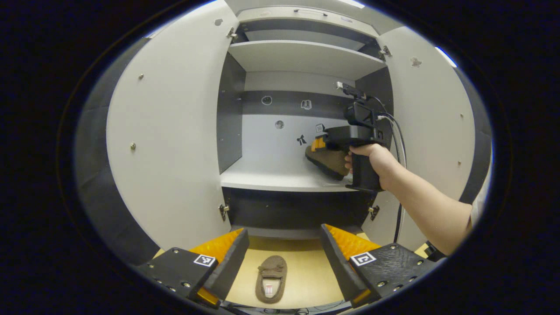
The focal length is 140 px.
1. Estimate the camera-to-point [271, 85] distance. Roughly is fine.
~50 cm.
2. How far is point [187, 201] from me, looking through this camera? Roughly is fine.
~20 cm.
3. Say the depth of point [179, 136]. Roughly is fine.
~18 cm.
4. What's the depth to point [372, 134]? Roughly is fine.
~21 cm.
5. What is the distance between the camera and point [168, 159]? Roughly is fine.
~16 cm.
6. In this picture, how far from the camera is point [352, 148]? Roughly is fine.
~24 cm.
